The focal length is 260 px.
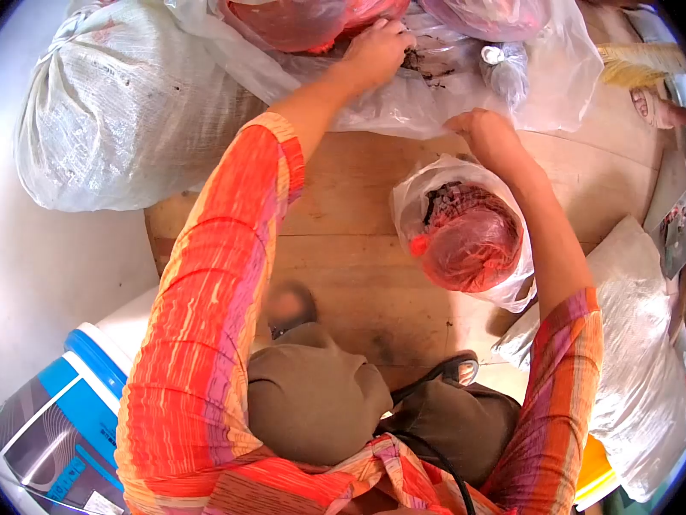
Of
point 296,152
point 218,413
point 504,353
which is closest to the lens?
point 218,413

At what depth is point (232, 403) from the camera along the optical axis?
13.8cm

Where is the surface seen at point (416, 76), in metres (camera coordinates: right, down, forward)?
(0.123, -0.295, 0.345)

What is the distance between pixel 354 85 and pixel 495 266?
27.4 cm

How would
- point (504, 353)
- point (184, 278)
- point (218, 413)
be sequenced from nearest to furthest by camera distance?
1. point (218, 413)
2. point (184, 278)
3. point (504, 353)

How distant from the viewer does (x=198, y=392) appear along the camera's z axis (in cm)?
11.8

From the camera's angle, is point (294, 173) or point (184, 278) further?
point (294, 173)

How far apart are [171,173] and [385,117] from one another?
11.68 inches

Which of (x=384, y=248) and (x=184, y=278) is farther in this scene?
(x=384, y=248)

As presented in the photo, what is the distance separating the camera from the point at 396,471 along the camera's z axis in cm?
16.3

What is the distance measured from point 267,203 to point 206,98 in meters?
0.186

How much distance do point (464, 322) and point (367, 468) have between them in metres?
0.419

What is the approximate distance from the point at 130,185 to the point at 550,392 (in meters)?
0.467

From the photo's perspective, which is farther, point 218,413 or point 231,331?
point 231,331

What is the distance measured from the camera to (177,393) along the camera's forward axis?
0.109m

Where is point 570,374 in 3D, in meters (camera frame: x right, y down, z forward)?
(0.215, 0.109, 0.158)

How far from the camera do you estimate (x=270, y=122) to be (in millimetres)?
199

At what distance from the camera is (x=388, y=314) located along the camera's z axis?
1.775 ft

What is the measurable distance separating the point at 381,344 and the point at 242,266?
1.537ft

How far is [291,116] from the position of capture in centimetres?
25.8

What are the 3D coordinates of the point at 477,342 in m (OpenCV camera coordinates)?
(0.311, 0.194, 0.529)

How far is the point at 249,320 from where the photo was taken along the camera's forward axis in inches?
6.78

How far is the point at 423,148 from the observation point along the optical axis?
41.7 centimetres
